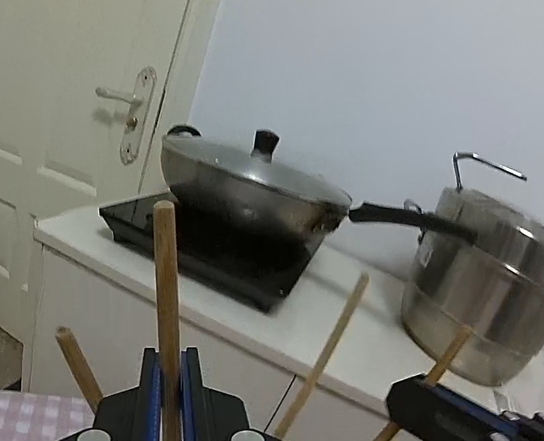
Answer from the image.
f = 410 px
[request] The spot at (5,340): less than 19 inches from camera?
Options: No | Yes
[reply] No
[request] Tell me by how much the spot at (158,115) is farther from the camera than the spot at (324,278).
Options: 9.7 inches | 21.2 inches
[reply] 9.7 inches
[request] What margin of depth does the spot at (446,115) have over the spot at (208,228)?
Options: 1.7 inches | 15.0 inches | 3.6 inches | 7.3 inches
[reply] 7.3 inches
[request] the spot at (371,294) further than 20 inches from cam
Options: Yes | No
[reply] Yes
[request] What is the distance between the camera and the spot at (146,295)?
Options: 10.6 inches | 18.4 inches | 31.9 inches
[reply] 18.4 inches
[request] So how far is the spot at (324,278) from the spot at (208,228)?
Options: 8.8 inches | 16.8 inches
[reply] 8.8 inches
